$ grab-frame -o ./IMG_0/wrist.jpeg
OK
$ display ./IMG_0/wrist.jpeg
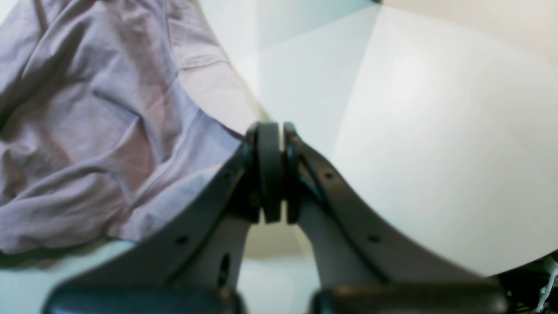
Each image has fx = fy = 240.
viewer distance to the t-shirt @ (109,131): 8.2 inches
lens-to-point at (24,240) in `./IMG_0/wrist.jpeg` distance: 7.1 inches
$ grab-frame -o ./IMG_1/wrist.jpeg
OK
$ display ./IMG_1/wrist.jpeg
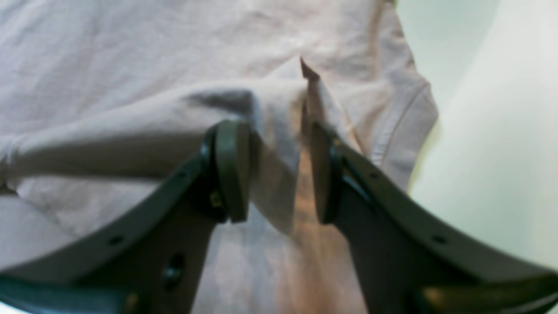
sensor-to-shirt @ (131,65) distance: 6.4 inches
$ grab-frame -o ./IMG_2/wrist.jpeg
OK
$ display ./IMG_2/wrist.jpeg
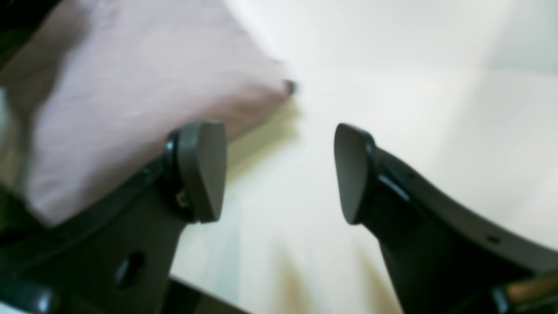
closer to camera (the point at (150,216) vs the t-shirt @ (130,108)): the point at (150,216)
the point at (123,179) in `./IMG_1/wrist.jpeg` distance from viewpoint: 5.5 inches
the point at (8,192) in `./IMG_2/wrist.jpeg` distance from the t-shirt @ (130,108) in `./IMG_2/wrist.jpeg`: 4.7 inches
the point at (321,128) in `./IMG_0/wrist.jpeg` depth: 10.5 inches
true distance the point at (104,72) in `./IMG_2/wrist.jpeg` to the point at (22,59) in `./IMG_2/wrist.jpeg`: 3.1 inches
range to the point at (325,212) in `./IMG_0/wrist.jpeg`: 2.8 inches
